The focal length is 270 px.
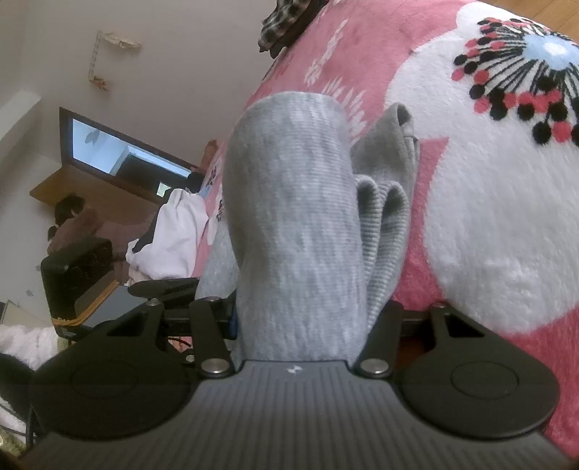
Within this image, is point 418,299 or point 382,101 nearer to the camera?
point 418,299

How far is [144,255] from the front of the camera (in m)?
0.626

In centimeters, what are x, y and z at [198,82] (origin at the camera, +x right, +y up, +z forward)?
(-64.8, 103.3, 158.5)

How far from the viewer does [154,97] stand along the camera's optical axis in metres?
1.657

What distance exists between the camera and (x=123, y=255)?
2.829ft

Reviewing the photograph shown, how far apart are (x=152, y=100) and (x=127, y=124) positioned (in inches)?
15.40

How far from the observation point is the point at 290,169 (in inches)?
3.04

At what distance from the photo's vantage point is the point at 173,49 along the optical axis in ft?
4.428

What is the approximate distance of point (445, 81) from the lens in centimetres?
12.5

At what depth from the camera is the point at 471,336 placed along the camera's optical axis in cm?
6.4

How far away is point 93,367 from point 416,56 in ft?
0.805

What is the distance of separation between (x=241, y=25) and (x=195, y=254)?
4.699ft

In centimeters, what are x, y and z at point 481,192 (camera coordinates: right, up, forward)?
(8.1, 1.7, 9.4)

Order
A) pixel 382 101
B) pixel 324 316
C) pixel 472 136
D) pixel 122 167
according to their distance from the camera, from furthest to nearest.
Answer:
pixel 122 167, pixel 382 101, pixel 472 136, pixel 324 316

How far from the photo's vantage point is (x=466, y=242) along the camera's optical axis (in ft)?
0.313

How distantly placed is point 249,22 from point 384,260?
170.7cm

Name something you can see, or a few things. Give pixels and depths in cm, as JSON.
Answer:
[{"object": "dark checked cloth", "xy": [285, 21], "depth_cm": 55.4}, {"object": "blanket", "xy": [488, 235], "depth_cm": 8.7}, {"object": "garment", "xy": [289, 216], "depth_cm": 7.7}]

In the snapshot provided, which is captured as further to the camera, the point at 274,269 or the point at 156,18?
the point at 156,18
